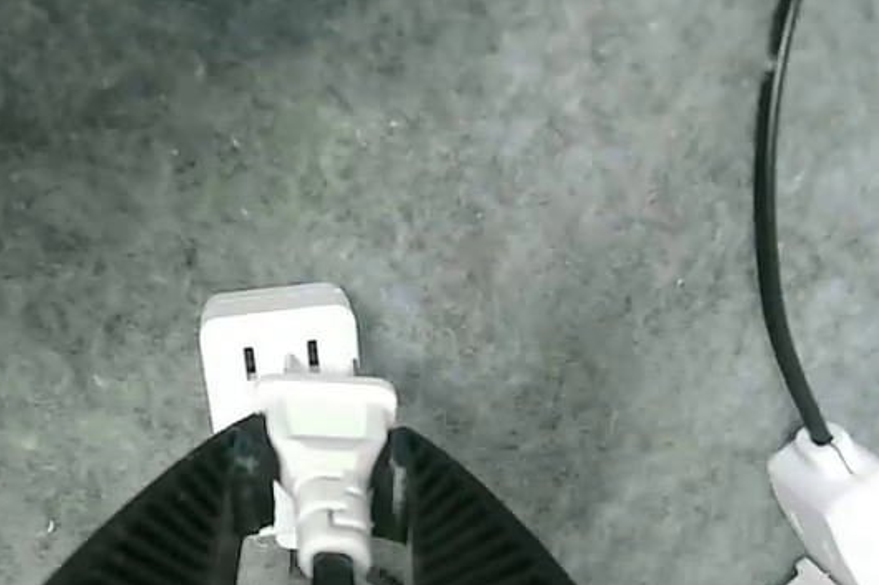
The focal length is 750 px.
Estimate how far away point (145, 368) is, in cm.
15.9
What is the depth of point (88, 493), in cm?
16.6
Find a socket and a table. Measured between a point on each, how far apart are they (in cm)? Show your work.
Socket: at (274, 347), depth: about 14.4 cm
Table: at (24, 179), depth: about 14.4 cm
Difference across the image: about 5.8 cm
Depth difference = 14.4 - 14.4 = 0.0 cm
Total distance = sqrt(difference across the image^2 + depth difference^2) = sqrt(5.8^2 + 0.0^2) = 5.8 cm
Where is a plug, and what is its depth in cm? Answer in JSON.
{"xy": [324, 446], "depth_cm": 12.5}
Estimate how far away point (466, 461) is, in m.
0.18
